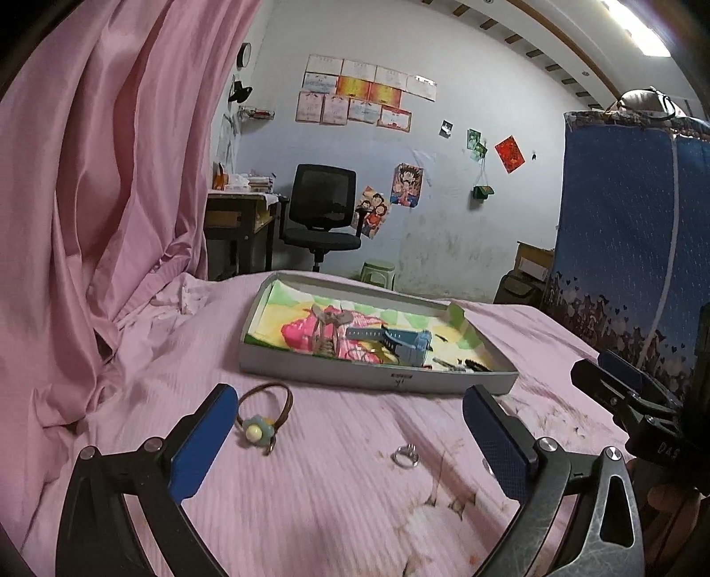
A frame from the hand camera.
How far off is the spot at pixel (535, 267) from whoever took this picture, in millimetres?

Approximately 1463 millimetres.

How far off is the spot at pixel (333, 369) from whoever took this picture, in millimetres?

Approximately 255 millimetres.

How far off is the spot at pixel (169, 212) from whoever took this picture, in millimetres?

Approximately 657 millimetres.

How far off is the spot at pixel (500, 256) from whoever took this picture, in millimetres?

Approximately 2460 millimetres.

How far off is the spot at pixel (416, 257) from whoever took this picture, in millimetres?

Approximately 2332 millimetres.

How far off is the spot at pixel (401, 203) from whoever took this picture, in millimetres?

Approximately 2127 millimetres.

